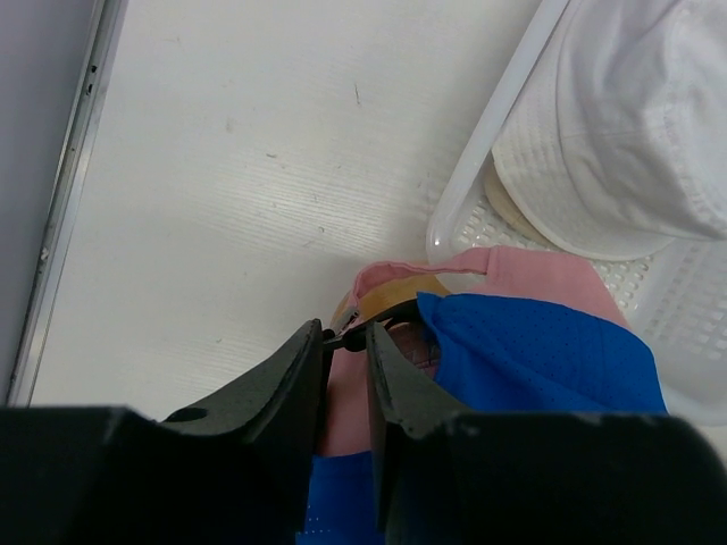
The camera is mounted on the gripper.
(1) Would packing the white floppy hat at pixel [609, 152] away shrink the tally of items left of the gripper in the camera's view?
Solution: no
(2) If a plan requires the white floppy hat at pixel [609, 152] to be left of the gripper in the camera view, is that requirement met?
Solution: no
